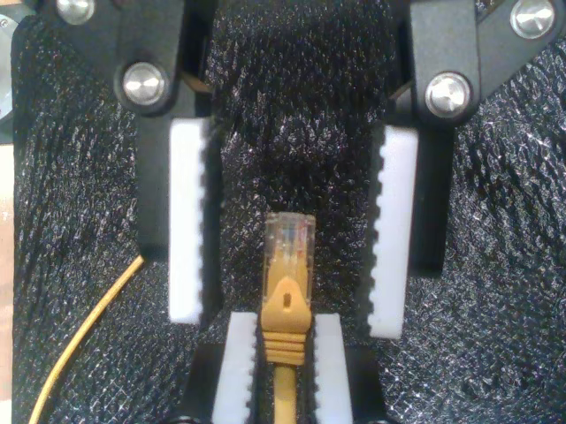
depth to point [317, 234] - 410 mm
viewer distance to point [120, 119] - 435 mm
depth reading for point [50, 185] - 435 mm
point [441, 359] observed depth - 389 mm
point [47, 193] distance to camera - 435 mm
depth to point [256, 164] - 420 mm
